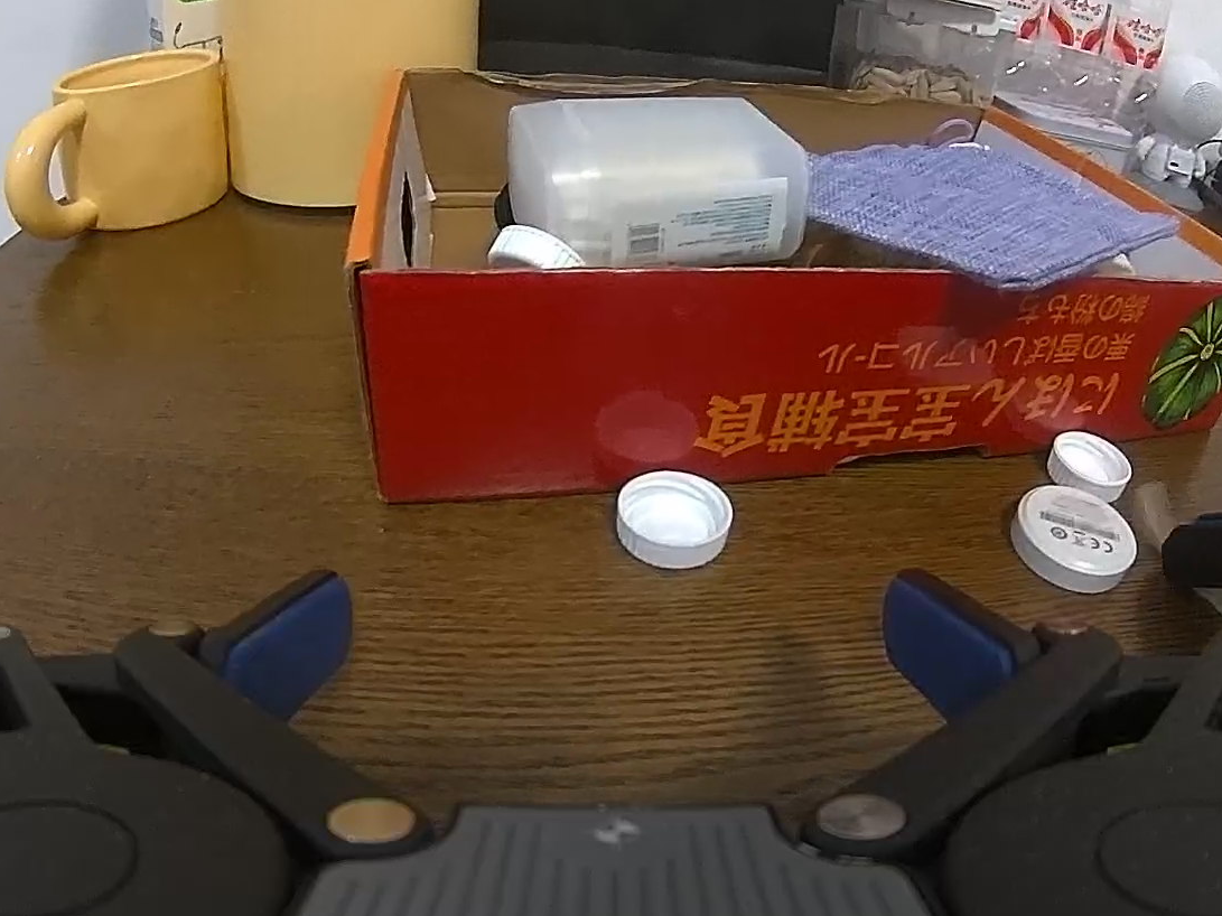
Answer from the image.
Suppose a fan blew on the labelled white lid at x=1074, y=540 from the side that faces the centre of the picture. Which way would it get pushed, left or right? -> right
For a person facing the camera, which one is on their left, the yellow mug or the white cap at x=677, y=520? -> the white cap
Counting items across the picture from one side, which side, left or right, should you count from for the labelled white lid to be counted before the white cap at x=677, y=520? -> right
In a depth visualization where nearer surfaces are drawn brighter, which would appear darker, the labelled white lid or the yellow mug? -> the yellow mug
Were both items moved onto the same ray from the camera without changing their distances, which would be the occluder, the yellow mug or the labelled white lid? -> the labelled white lid
Pulling the yellow mug toward the side edge of the photo it's closest to: right or left? -> left
